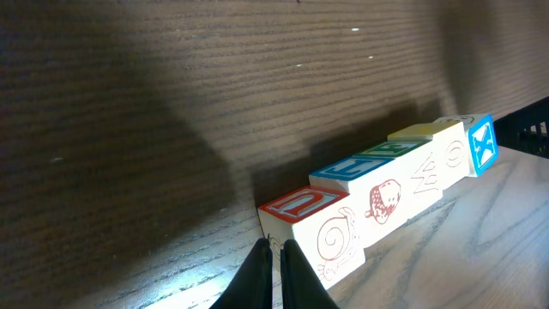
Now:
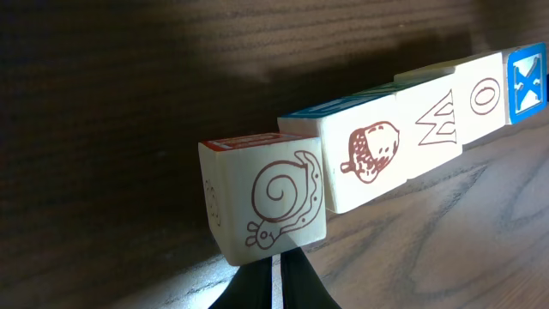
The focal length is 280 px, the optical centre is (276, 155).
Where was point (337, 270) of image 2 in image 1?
[348, 297]
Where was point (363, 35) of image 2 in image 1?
[361, 109]
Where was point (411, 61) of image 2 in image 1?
[395, 124]
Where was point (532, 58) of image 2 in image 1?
[483, 126]
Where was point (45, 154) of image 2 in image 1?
[143, 216]
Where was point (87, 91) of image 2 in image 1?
[174, 167]
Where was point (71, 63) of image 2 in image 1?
[164, 147]
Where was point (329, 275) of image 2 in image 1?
[343, 300]
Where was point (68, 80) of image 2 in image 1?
[161, 159]
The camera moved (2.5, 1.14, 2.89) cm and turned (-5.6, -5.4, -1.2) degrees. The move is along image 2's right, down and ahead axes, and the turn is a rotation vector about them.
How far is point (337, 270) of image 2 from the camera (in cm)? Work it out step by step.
Same point in image 1: (348, 297)
Lens distortion: small
Without the rotation = (348, 297) rotated by (5.6, 5.4, 1.2) degrees = (370, 269)
Shift in x = 370 - 337 = 33 px
Pixels from centre = 370 - 276 = 94 px
Depth = (focal length * move right - pixels from centre * move ahead) / shift = (280 * 2.5 - 94 * 2.89) / 33 = (700 - 271.66) / 33 = 428.34 / 33 = 13.0 cm
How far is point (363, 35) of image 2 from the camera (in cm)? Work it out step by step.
Same point in image 1: (361, 109)
Lens distortion: small
Without the rotation = (361, 109) rotated by (5.6, 5.4, 1.2) degrees = (394, 80)
Shift in y = 80 - 35 = 45 px
Pixels from centre = 80 - 155 = -75 px
Depth = (focal length * move down - pixels from centre * move ahead) / shift = (280 * 1.14 - (-75) * 2.89) / 45 = (319.2 - (-216.75)) / 45 = 535.95 / 45 = 11.9 cm
